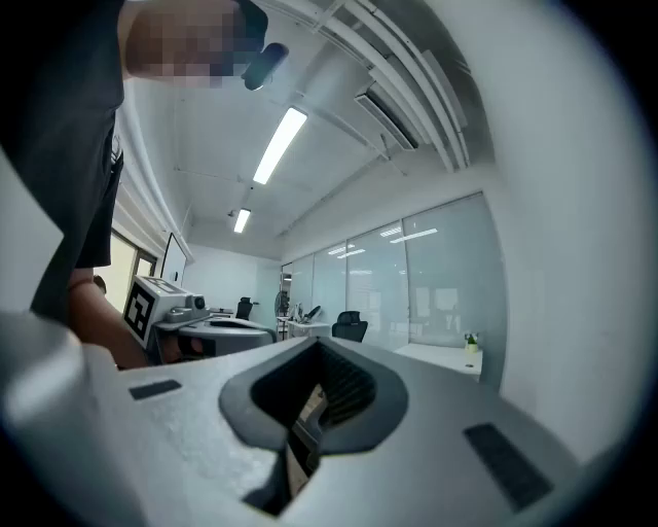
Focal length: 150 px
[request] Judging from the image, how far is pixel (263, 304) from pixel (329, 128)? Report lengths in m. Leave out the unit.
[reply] 4.77
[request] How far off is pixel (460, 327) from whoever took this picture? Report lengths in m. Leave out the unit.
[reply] 1.26
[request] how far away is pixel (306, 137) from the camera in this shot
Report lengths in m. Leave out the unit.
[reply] 1.97
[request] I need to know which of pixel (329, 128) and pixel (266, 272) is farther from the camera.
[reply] pixel (266, 272)
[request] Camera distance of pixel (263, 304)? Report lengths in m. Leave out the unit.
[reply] 4.67
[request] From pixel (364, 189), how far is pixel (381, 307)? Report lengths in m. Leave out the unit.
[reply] 2.13
